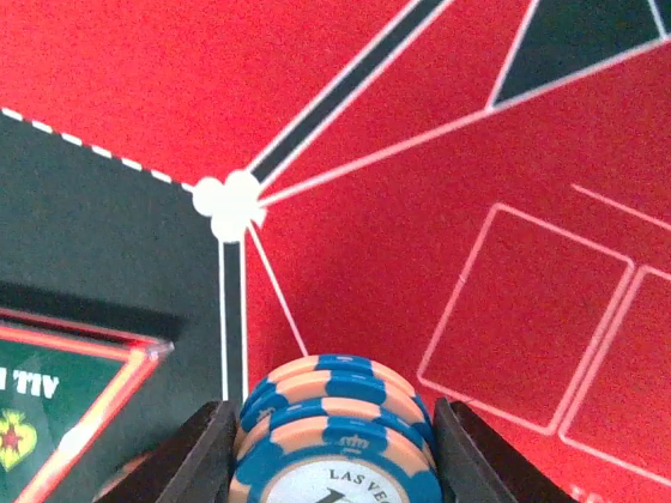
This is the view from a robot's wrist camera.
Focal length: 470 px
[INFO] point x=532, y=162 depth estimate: 107 mm
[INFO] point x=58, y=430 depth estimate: 110 mm
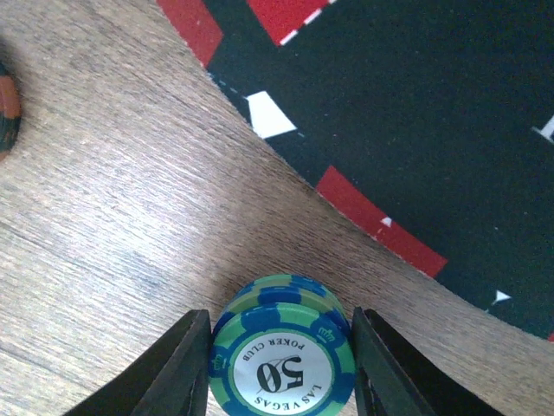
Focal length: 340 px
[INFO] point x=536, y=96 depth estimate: 87 mm
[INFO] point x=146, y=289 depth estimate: 103 mm
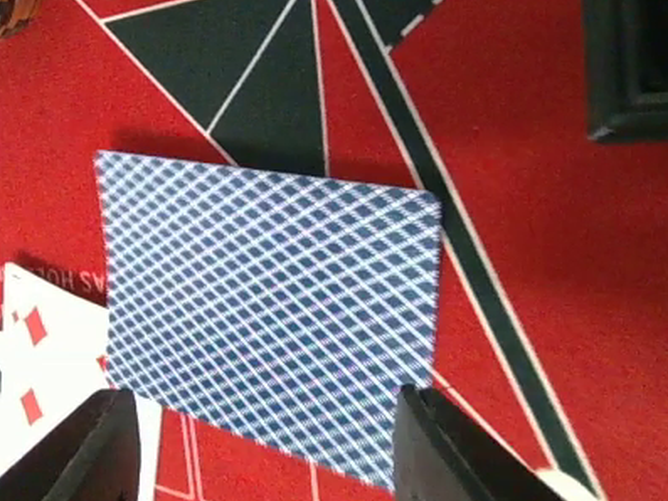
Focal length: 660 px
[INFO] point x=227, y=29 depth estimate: 133 mm
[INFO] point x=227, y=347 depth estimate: 147 mm
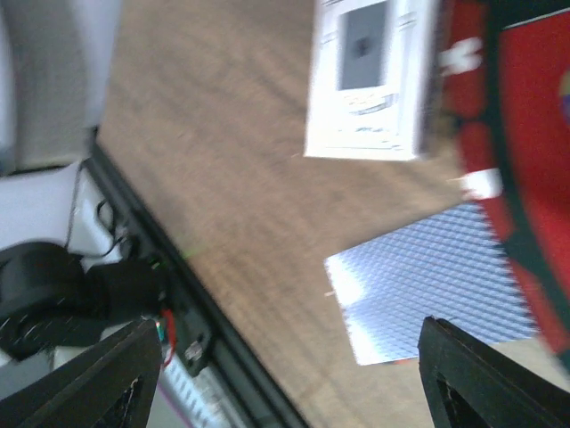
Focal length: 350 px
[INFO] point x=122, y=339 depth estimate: 77 mm
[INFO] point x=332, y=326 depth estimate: 222 mm
